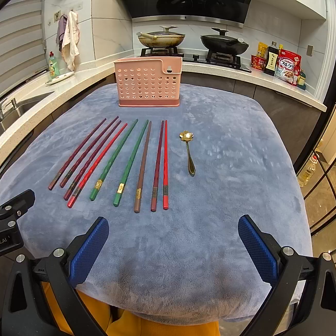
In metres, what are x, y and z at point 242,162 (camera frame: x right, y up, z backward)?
(0.147, 0.011, -0.291)

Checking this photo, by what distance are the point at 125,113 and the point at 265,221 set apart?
41.9 cm

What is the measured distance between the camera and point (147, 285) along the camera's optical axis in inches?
5.96

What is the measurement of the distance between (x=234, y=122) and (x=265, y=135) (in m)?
0.09

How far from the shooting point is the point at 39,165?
0.930 feet

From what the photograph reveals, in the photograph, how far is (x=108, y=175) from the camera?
0.27 metres

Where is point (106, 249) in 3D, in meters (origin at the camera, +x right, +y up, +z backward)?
(-0.083, -0.106, -0.181)

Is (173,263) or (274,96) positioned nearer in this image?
(173,263)

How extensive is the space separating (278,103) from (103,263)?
1.02m

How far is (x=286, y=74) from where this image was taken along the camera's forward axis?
733 millimetres

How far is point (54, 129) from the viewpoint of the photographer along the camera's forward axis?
15.10 inches

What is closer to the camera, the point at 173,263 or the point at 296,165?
the point at 173,263

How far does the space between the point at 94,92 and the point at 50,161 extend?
16.79 inches

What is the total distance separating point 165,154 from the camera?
0.991ft

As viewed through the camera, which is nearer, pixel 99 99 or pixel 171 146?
pixel 171 146

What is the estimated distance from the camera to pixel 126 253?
180 millimetres

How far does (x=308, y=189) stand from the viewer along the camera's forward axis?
1.04 m

